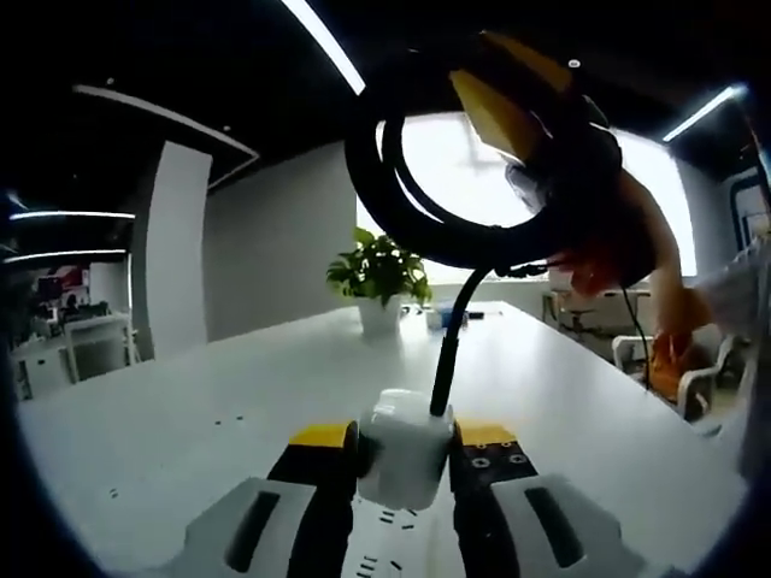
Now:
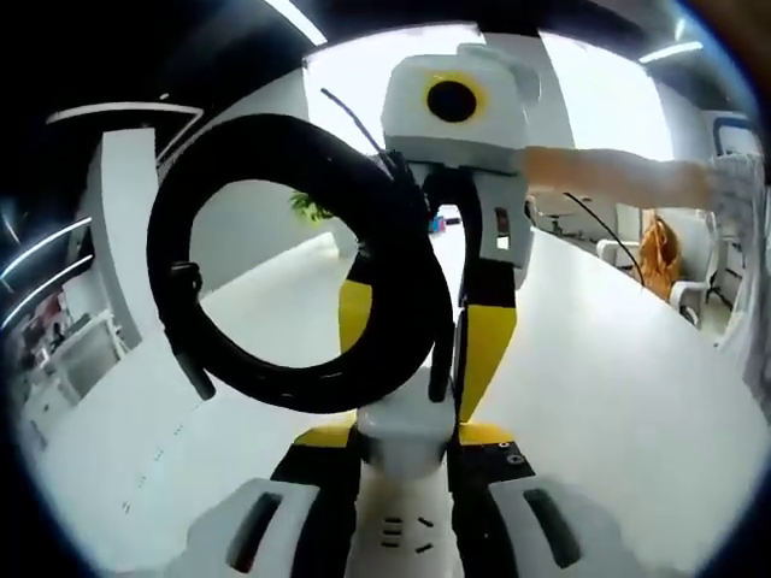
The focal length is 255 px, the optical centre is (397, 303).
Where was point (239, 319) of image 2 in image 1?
[259, 372]
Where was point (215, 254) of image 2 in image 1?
[243, 299]
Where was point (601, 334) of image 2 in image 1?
[592, 434]
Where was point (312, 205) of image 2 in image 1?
[347, 280]
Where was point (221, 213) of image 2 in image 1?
[257, 262]
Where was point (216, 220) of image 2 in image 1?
[251, 267]
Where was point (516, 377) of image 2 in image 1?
hidden
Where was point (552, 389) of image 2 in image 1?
hidden
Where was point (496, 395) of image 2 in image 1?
hidden
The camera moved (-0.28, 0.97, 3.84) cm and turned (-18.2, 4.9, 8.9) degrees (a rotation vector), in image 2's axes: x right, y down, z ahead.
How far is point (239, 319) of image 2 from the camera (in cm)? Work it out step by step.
Match in image 1: (259, 372)
Lens distortion: too large to triangulate
Estimated depth ≈ 43.9 cm
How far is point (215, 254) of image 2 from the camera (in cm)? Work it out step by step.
Match in image 1: (243, 299)
Lens distortion: too large to triangulate
Estimated depth ≈ 210.4 cm
